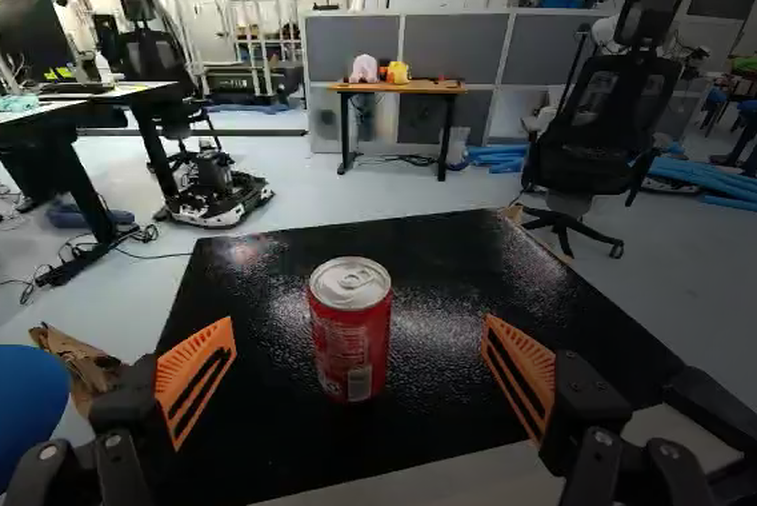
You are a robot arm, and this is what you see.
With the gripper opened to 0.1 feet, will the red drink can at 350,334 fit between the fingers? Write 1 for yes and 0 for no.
0
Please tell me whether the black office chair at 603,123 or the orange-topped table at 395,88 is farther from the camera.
the orange-topped table
